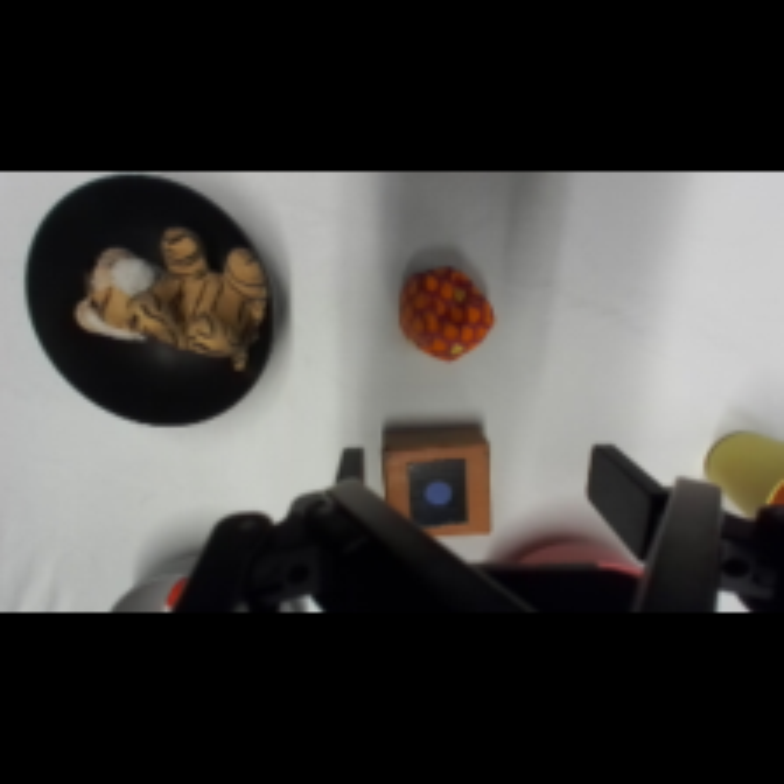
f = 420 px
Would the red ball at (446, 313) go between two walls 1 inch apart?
no
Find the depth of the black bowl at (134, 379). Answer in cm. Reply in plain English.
The black bowl at (134, 379) lies at roughly 34.7 centimetres from the camera.
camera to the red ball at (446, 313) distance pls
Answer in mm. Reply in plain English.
Relative to the camera, the red ball at (446, 313) sits at a depth of 312 millimetres.
